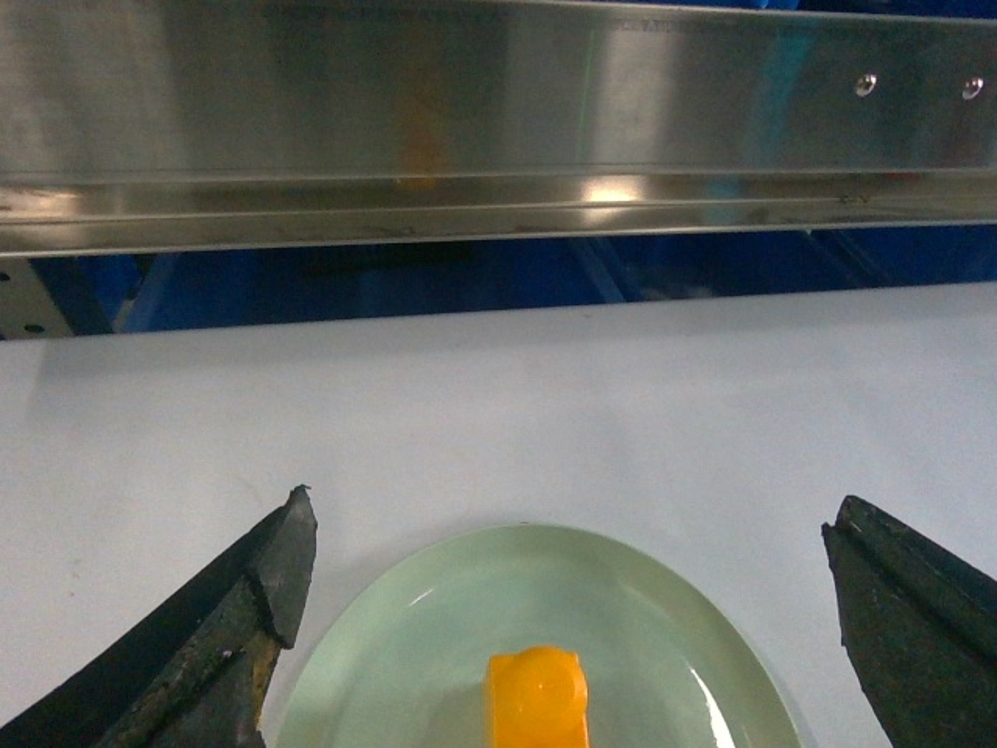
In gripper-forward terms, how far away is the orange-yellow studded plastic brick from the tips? 0.043 m
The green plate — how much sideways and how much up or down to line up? 0.052 m left; 0.142 m down
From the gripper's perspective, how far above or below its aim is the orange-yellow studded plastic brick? 0.106 m down
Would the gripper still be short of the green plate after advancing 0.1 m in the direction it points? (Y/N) N
